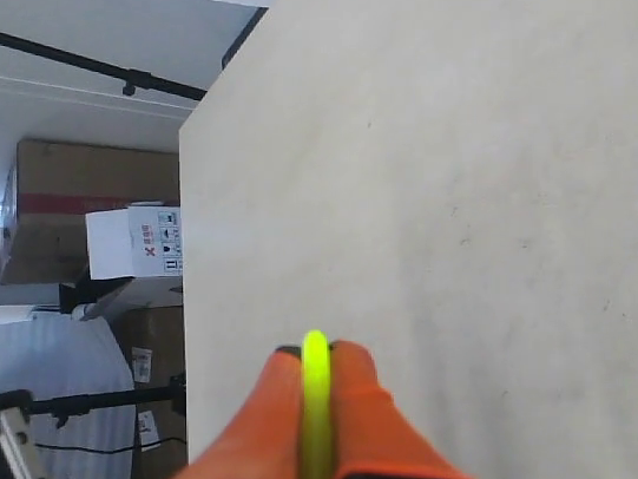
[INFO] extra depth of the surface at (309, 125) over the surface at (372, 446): 503mm
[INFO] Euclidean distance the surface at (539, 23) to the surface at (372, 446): 347mm
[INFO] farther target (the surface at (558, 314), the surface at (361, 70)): the surface at (361, 70)
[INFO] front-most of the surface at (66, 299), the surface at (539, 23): the surface at (539, 23)
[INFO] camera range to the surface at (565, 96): 339mm
